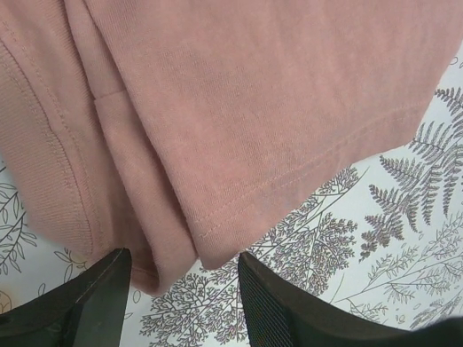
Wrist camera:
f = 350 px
### The floral cloth near column 380, row 243 would end up on which side, right or left, if the picture were turned through 180°?
left

### Swinging the camera right or left would put the floral cloth near column 380, row 243 farther from the centre of view. Which is it?
left

### Does moving the pink cloth near column 160, row 129 to the image centre require decreasing its x-coordinate?
no

